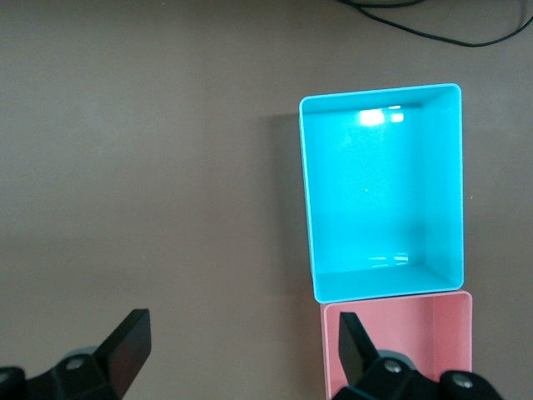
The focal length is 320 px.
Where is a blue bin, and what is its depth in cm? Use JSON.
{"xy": [381, 150], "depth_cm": 58.8}
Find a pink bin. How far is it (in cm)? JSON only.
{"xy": [426, 327], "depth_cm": 62.0}
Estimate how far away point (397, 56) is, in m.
0.570
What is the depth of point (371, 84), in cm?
57.5
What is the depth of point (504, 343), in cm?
63.2
